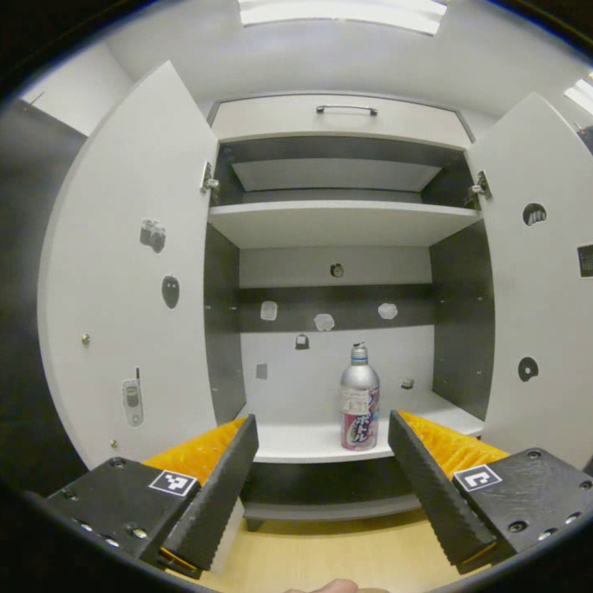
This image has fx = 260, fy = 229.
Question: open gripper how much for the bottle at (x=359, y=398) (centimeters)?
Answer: roughly 5.9 centimeters

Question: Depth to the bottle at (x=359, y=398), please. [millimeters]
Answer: About 352 millimeters from the camera.

